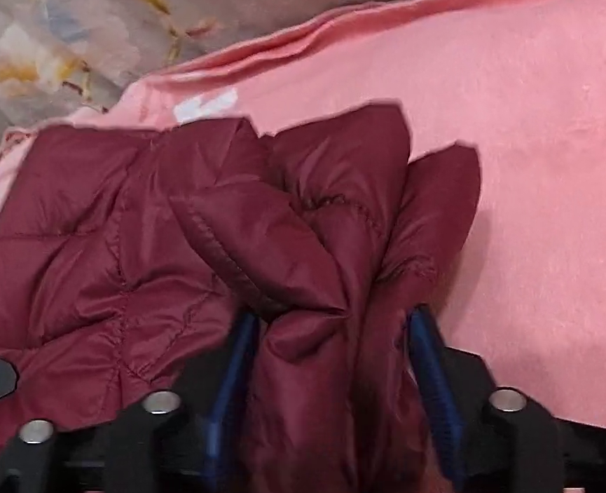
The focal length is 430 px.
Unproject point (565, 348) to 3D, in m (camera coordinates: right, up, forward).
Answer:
(0.100, -0.041, 0.143)

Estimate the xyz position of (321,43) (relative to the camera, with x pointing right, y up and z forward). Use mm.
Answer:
(16, 194, 387)

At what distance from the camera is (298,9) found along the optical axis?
1.216 feet

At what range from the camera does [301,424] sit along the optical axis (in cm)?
9.7

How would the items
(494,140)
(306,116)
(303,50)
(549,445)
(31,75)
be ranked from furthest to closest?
(31,75)
(303,50)
(306,116)
(494,140)
(549,445)

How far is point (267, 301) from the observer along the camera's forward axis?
0.111m

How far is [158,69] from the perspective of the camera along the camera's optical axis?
1.585ft

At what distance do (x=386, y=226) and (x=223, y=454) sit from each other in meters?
0.081

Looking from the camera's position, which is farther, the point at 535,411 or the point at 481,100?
the point at 481,100

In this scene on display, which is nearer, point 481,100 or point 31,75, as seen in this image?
point 481,100

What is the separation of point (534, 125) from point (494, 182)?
4.5cm

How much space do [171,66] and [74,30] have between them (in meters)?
0.142

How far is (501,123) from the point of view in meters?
0.222

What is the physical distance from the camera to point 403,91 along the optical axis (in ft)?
0.935

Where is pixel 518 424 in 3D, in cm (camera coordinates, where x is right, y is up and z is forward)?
(3.8, -3.3, 6.7)

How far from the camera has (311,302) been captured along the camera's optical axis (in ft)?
0.352

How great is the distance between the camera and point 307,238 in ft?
0.376

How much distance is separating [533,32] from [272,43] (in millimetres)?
257

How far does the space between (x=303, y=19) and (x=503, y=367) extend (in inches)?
14.21

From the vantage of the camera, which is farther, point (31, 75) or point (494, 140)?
point (31, 75)

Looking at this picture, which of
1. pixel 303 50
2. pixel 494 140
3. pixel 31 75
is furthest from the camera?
pixel 31 75

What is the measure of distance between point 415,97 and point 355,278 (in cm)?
20.3

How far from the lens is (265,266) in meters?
0.106
